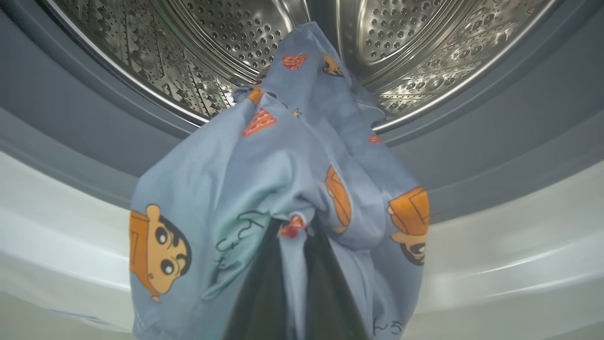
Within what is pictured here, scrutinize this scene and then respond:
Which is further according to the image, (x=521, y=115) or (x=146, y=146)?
(x=146, y=146)

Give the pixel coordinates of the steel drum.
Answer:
(212, 38)

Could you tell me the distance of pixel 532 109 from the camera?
0.104 meters

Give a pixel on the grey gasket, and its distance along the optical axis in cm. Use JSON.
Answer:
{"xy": [71, 94], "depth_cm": 12.1}

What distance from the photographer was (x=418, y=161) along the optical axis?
0.148 metres

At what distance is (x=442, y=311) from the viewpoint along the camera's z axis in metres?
0.166

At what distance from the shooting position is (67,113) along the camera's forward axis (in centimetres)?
11.7

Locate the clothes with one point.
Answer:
(282,156)

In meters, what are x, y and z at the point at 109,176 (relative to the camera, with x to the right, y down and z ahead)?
(-0.112, 0.006, 0.131)

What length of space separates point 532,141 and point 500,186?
0.024 m

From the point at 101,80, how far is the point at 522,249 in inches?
10.93

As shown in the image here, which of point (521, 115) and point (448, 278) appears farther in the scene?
point (448, 278)

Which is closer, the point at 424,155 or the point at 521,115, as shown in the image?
the point at 521,115

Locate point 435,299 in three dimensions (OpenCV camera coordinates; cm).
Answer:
(9.9, 10.0, 16.7)

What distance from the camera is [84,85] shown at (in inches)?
5.07

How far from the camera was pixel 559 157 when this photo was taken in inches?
3.52

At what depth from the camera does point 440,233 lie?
0.451ft

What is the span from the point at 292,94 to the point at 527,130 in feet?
0.389

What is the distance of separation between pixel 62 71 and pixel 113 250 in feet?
0.424

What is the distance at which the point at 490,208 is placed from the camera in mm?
117
